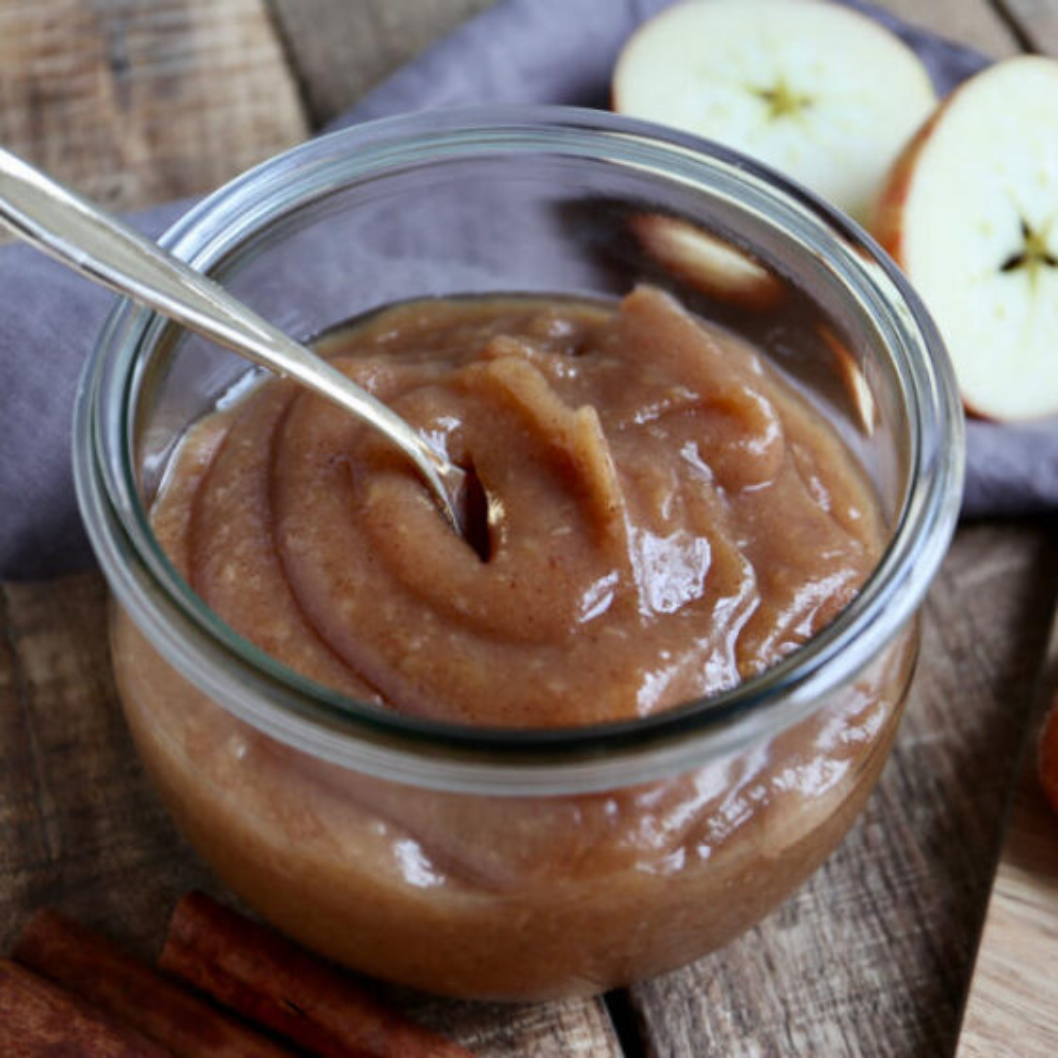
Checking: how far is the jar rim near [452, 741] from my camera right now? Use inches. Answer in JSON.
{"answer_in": 10.5}

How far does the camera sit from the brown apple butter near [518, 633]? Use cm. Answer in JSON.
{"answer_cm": 29.2}

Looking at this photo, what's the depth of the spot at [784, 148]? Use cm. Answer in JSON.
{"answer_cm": 42.5}

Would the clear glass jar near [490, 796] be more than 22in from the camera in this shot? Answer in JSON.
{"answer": false}

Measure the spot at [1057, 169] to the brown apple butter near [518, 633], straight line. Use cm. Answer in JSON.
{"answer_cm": 16.2}

